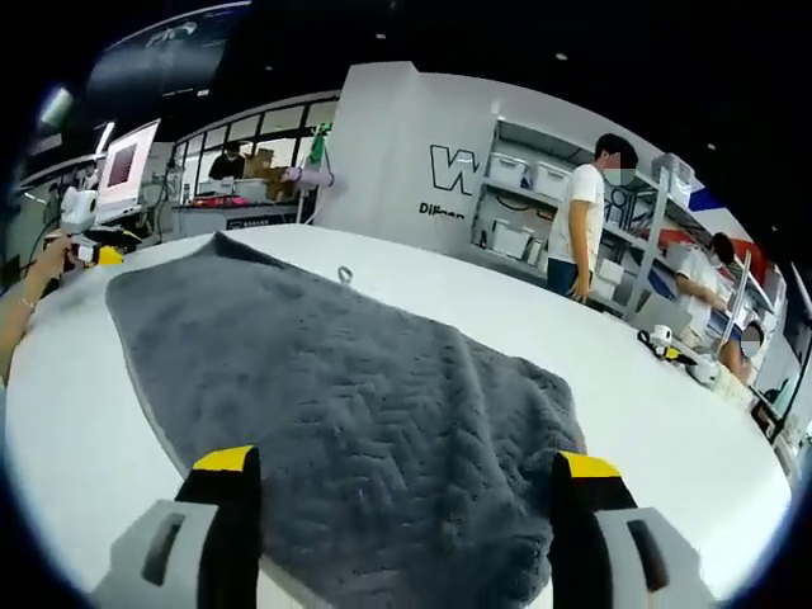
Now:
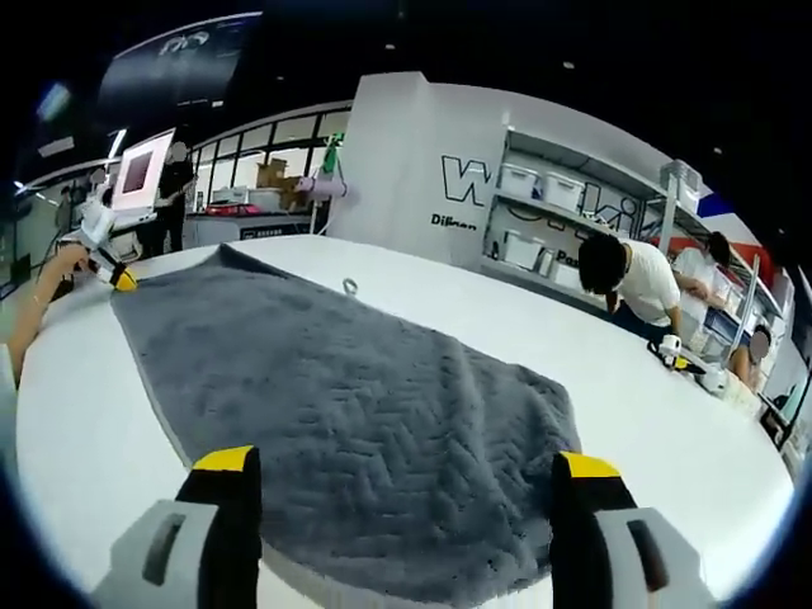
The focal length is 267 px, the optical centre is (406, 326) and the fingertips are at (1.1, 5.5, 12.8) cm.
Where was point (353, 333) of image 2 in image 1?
[351, 324]
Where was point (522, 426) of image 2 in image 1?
[520, 421]
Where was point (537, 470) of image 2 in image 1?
[536, 465]
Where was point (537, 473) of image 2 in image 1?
[536, 469]
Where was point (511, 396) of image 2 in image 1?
[511, 389]
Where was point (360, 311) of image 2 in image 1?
[357, 301]
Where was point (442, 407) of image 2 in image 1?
[447, 400]
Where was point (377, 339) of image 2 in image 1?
[376, 330]
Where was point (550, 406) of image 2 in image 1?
[551, 401]
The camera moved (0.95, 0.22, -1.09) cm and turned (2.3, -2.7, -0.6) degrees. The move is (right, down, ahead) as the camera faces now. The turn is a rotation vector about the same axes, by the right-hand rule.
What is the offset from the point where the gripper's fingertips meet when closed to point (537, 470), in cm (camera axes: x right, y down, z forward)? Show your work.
Same point in image 1: (536, 465)
Lens distortion: too large to triangulate
Depth by eye ≈ 15.6 cm
Right of the camera ≈ 9.4 cm
Down from the camera ≈ 10.3 cm
From the fingertips = (right, down, depth) - fingertips = (9.4, 10.3, 15.6) - (1.1, 5.5, 12.8) = (8.3, 4.8, 2.8) cm
Is that point where the fingertips would close? no
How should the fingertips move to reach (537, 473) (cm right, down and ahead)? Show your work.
Same point in image 1: (536, 469)
Lens distortion: too large to triangulate
Depth by eye ≈ 15.3 cm
Right of the camera ≈ 9.3 cm
Down from the camera ≈ 10.5 cm
From the fingertips = (right, down, depth) - fingertips = (9.3, 10.5, 15.3) - (1.1, 5.5, 12.8) = (8.2, 5.0, 2.5) cm
Is that point where the fingertips would close? no
